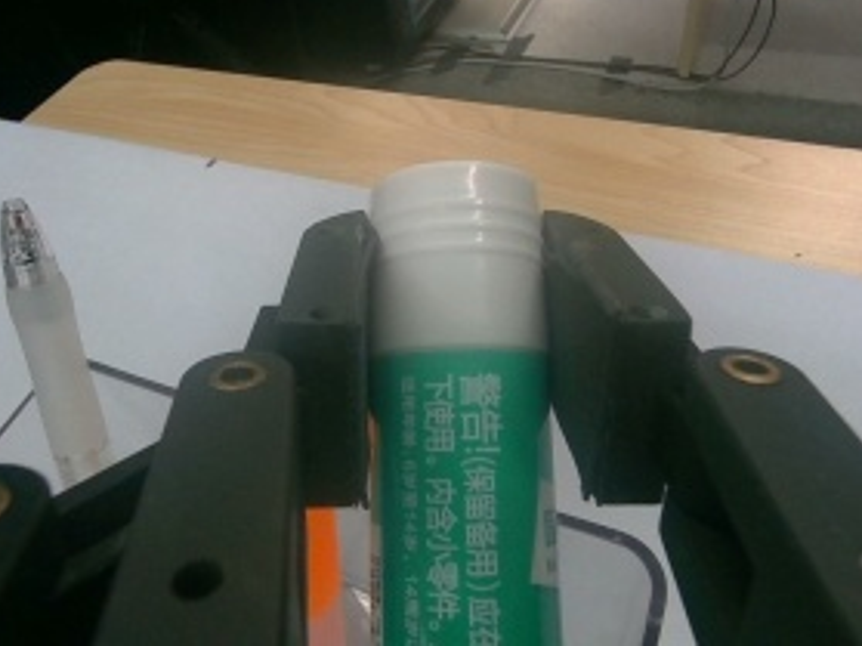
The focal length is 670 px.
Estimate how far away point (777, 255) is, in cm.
28.6
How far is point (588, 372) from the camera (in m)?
0.080
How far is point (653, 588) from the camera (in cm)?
19.1
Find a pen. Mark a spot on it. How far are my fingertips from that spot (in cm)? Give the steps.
Where the fingertips would meet: at (460, 314), depth: about 11.2 cm
Pen: at (41, 307), depth: about 13.0 cm
Ahead = object depth - fingertip depth = 13.0 - 11.2 = 1.8 cm
Right of the fingertips: about -8.0 cm
Down from the fingertips: about 0.0 cm
Total distance = sqrt(ahead^2 + right^2 + down^2) = sqrt(1.8^2 + (-8.0)^2 + 0.0^2) = 8.2 cm
